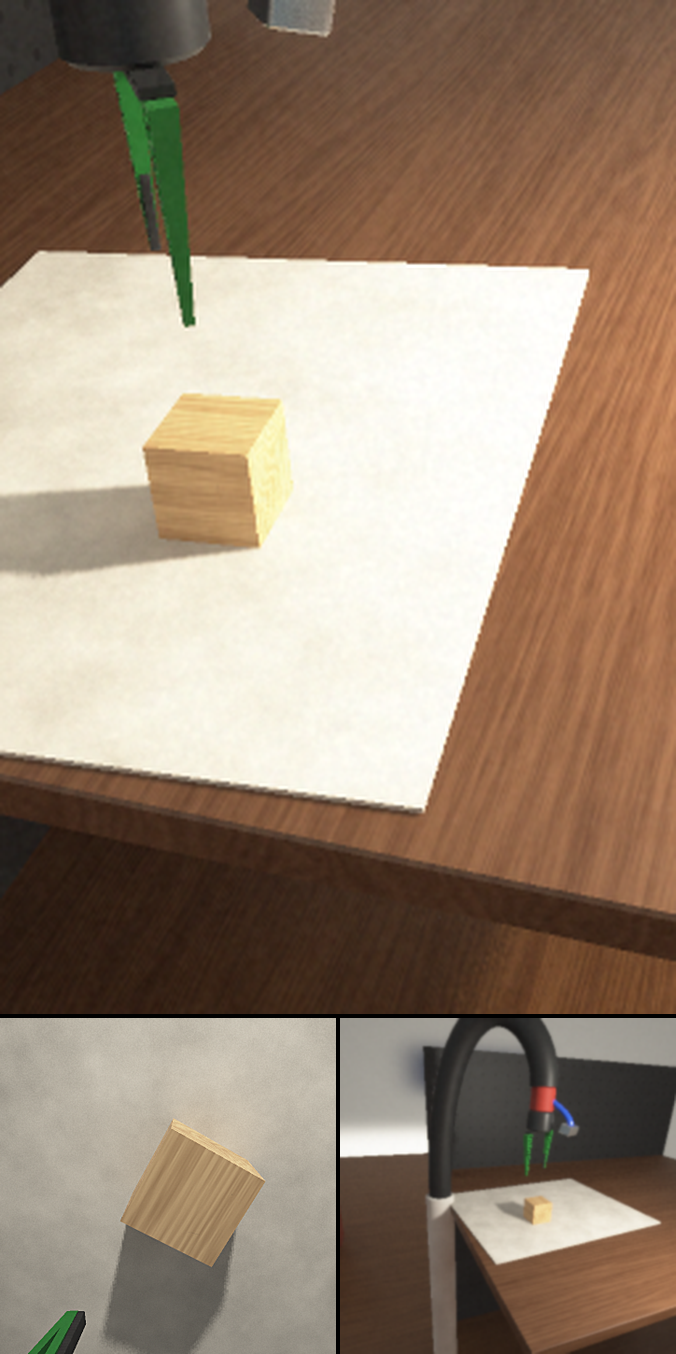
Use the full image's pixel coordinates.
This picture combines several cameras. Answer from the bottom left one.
distance from camera to the spot at <84, 1018> (cm):
24.4
lens-to-spot at <218, 1154> distance (cm):
20.5
distance camera to the cube seen at <192, 1193> (cm):
21.0
distance from camera to the spot at <147, 1307> (cm):
29.7
the cube seen at <192, 1193> ↔ the spot at <218, 1154> distance (cm):
2.6
the spot at <318, 1148> range from camera (cm):
26.0
